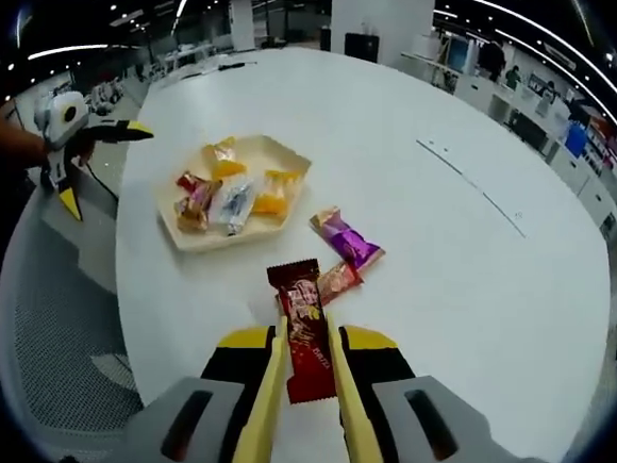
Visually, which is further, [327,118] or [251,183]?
[327,118]

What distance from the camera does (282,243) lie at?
25.5 centimetres

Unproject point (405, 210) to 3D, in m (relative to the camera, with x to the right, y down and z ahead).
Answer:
(0.133, -0.029, 0.286)

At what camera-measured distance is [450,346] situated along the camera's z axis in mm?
176

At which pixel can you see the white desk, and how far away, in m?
(473,287), 0.213 m

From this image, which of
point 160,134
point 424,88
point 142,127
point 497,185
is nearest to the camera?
point 142,127

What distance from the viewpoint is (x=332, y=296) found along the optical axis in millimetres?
208

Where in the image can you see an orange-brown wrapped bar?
(337, 280)

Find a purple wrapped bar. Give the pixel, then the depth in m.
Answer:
[347, 242], 0.235 m

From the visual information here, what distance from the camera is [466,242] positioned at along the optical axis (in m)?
0.253

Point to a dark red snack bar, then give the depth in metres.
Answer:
(304, 325), 0.134 metres

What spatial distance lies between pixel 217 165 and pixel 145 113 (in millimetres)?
661

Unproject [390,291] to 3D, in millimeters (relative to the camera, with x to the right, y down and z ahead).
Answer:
(86, 62, 218)

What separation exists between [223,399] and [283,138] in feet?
1.345

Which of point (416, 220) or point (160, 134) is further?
point (160, 134)

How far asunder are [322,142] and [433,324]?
1.109 feet

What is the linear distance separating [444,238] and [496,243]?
10.4 cm

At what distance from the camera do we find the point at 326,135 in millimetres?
400

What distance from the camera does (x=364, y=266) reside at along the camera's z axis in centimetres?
22.5

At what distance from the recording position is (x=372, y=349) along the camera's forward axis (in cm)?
7.9

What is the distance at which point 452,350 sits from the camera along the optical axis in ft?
0.565

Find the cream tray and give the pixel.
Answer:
[192, 240]
